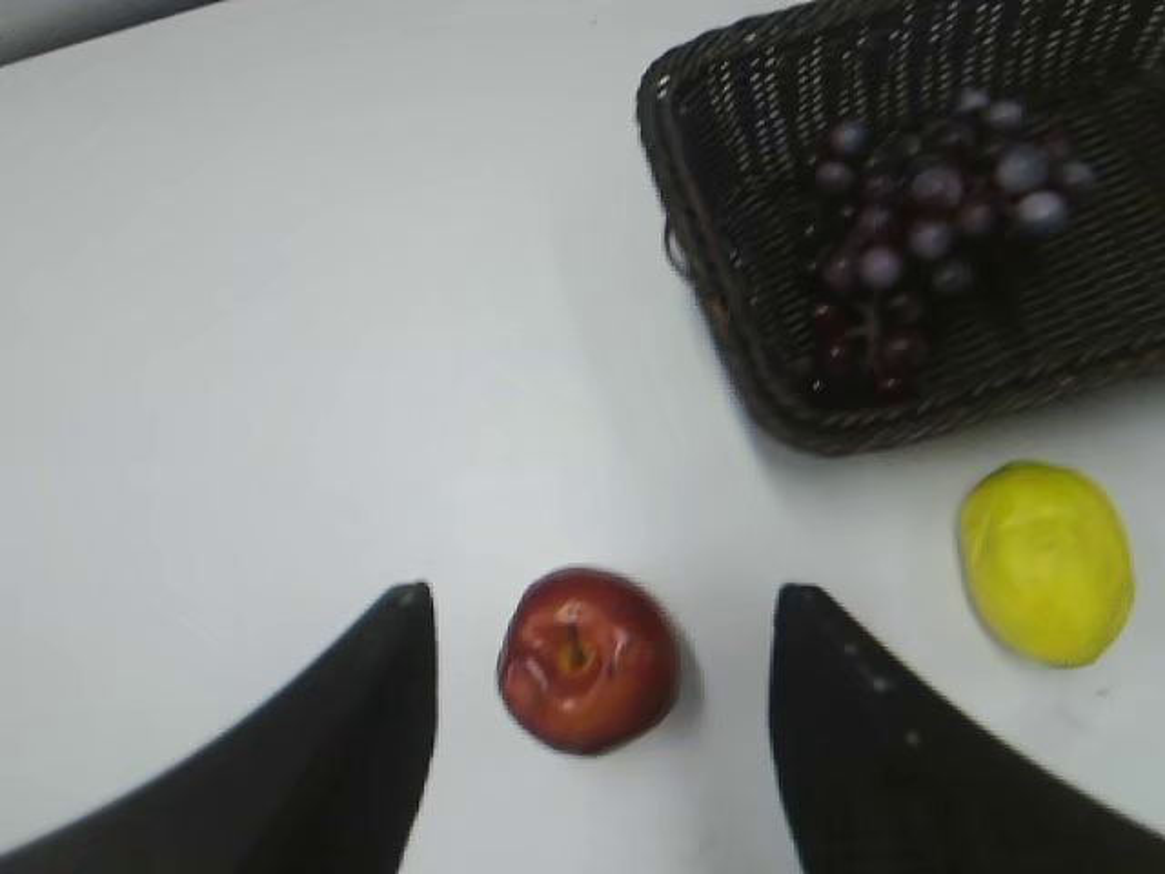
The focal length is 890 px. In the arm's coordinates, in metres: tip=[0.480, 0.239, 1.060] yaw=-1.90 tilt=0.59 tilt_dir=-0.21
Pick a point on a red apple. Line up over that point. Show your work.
Red apple: at (588, 665)
Where the gripper would land: (640, 630)
Offset right in the image: about -0.019 m
Offset up in the image: about -0.012 m
Image right, in the arm's axes = (cos(yaw), sin(yaw)) = (cos(-1.90), sin(-1.90)) = (-0.323, -0.946)
Image up, in the arm's axes = (-sin(yaw), cos(yaw)) = (0.946, -0.323)
Move = offset right * image right + offset up * image up = -0.019 * (-0.323, -0.946) + (-0.012) * (0.946, -0.323) = (-0.005, 0.022) m
Target = tip + move = (0.480, 0.239) + (-0.005, 0.022) = (0.475, 0.261) m
Length of the move = sqrt((-0.005)^2 + 0.022^2) = 0.023 m
Already lined up (within 0.02 m)? 0.023 >= 0.02, so no
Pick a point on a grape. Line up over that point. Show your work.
Grape: at (1022, 172)
Where the gripper would land: (640, 630)
Offset right in the image: about 0.181 m
Offset up in the image: about 0.213 m
Image right, in the arm's axes = (cos(yaw), sin(yaw)) = (cos(-1.90), sin(-1.90)) = (-0.323, -0.946)
Image up, in the arm's axes = (-sin(yaw), cos(yaw)) = (0.946, -0.323)
Move = offset right * image right + offset up * image up = 0.181 * (-0.323, -0.946) + 0.213 * (0.946, -0.323) = (0.143, -0.240) m
Target = tip + move = (0.480, 0.239) + (0.143, -0.240) = (0.623, -0.001) m
Length of the move = sqrt(0.143^2 + (-0.240)^2) = 0.279 m
Already lined up (within 0.02 m)? 0.279 >= 0.02, so no
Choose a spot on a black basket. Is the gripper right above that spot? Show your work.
Black basket: at (738, 104)
Where the gripper would land: (640, 630)
Offset right in the image: about 0.047 m
Offset up in the image: about 0.238 m
Image right, in the arm's axes = (cos(yaw), sin(yaw)) = (cos(-1.90), sin(-1.90)) = (-0.323, -0.946)
Image up, in the arm's axes = (-sin(yaw), cos(yaw)) = (0.946, -0.323)
Move = offset right * image right + offset up * image up = 0.047 * (-0.323, -0.946) + 0.238 * (0.946, -0.323) = (0.210, -0.121) m
Target = tip + move = (0.480, 0.239) + (0.210, -0.121) = (0.690, 0.118) m
Length of the move = sqrt(0.210^2 + (-0.121)^2) = 0.242 m
Lined up (within 0.02 m)? 0.242 >= 0.02, so no
